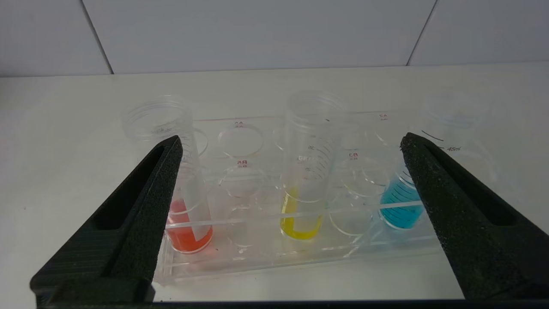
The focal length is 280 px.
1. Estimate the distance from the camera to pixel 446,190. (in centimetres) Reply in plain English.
8.6 centimetres from the camera.
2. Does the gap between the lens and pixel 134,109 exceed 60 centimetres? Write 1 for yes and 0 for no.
0
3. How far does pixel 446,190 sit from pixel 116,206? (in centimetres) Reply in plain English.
The distance is about 10.0 centimetres.
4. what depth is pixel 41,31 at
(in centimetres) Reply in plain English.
About 29.5 centimetres from the camera.
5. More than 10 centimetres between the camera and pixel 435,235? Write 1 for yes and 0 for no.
1
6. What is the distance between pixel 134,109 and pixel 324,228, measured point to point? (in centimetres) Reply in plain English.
About 23.4 centimetres apart.
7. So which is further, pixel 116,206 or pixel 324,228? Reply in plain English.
Pixel 324,228 is farther.
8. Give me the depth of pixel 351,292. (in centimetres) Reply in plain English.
I'd say 19.8 centimetres.
